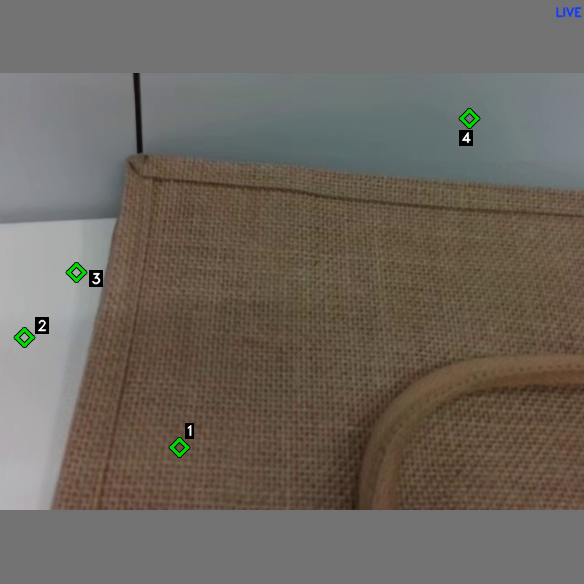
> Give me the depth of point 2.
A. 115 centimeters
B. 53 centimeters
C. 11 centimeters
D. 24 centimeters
D.
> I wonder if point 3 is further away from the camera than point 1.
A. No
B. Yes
B.
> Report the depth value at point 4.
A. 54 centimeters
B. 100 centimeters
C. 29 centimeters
C.
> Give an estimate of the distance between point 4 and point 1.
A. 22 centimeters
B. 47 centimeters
A.
